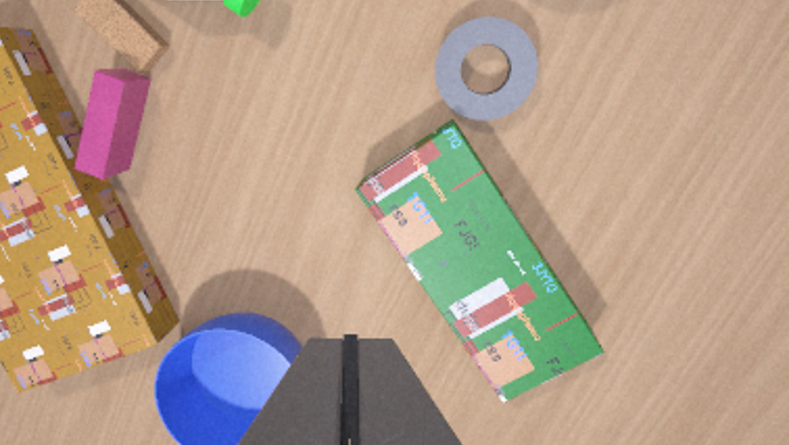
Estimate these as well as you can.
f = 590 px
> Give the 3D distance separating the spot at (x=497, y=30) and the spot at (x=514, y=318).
19.1 cm.
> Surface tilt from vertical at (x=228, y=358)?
90°.
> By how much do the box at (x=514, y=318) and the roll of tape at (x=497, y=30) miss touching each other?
0.6 cm.
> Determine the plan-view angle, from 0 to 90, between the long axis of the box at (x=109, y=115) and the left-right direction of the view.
70°.
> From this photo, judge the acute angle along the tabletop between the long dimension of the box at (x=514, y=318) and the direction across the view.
56°.
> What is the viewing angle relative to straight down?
17°.
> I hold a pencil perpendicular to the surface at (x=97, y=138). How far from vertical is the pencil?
0°.
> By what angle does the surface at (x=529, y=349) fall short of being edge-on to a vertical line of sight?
90°.
